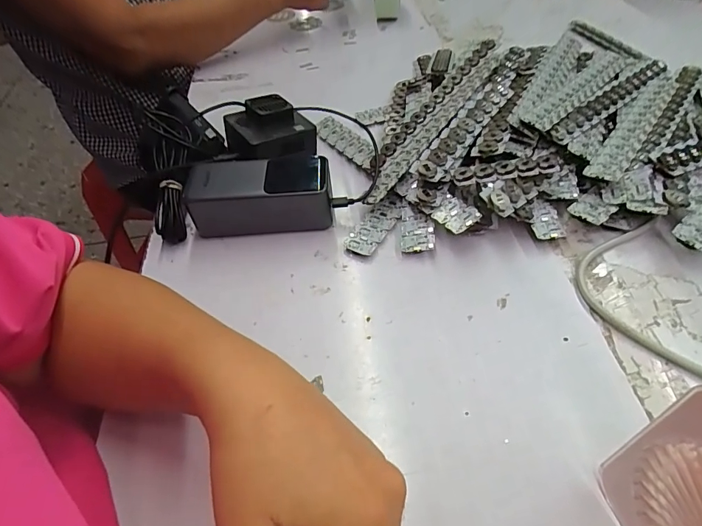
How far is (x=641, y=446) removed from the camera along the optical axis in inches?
8.37

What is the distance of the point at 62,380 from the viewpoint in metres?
0.282

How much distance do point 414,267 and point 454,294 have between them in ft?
0.138

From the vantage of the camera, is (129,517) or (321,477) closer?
(321,477)

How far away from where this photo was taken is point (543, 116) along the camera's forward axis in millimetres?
408

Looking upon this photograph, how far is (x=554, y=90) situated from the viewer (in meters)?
0.449

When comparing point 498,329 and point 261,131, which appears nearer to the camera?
point 498,329

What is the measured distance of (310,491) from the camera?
164 mm

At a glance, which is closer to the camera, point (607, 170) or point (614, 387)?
point (614, 387)

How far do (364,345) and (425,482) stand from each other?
10.4 centimetres

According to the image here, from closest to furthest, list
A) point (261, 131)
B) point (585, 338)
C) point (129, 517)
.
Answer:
1. point (129, 517)
2. point (585, 338)
3. point (261, 131)

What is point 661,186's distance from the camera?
0.370 meters

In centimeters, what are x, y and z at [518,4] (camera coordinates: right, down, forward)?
(25.9, -40.0, 67.7)

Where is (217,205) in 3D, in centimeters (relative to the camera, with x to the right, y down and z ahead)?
(-11.9, -5.1, 38.8)

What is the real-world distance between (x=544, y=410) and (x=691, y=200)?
8.84 inches

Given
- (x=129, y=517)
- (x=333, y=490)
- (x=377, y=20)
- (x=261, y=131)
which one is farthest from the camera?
(x=377, y=20)

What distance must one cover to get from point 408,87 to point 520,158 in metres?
0.187

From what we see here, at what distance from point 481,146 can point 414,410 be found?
0.801 ft

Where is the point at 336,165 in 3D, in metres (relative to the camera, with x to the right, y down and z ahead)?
(-0.016, -0.107, 0.480)

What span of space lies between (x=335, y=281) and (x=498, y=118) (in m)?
0.227

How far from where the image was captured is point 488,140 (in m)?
0.405

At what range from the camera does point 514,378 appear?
30.7cm

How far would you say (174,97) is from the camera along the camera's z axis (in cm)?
48.3
